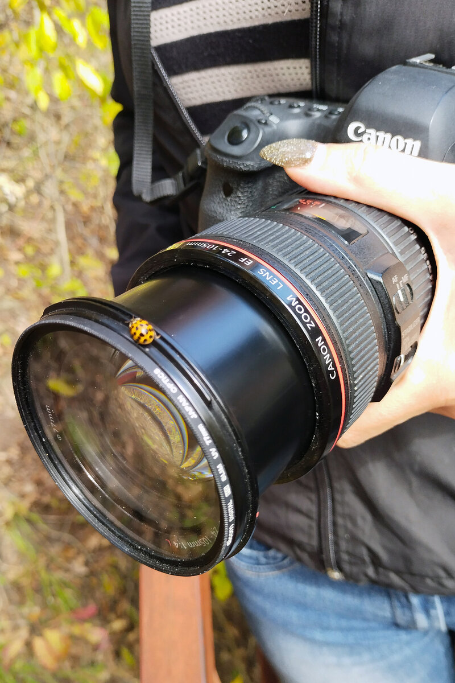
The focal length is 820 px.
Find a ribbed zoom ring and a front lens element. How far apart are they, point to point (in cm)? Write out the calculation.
Ribbed zoom ring: at (324, 293), depth: about 23.8 cm
Front lens element: at (125, 444), depth: about 25.1 cm
Offset across the image: about 7.5 cm
Depth offset = 25.1 - 23.8 = 1.3 cm
Distance = sqrt(offset across the image^2 + depth offset^2) = sqrt(7.5^2 + 1.3^2) = 7.6 cm
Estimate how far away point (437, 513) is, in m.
0.305
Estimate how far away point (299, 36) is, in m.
0.293
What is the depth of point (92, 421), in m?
0.252
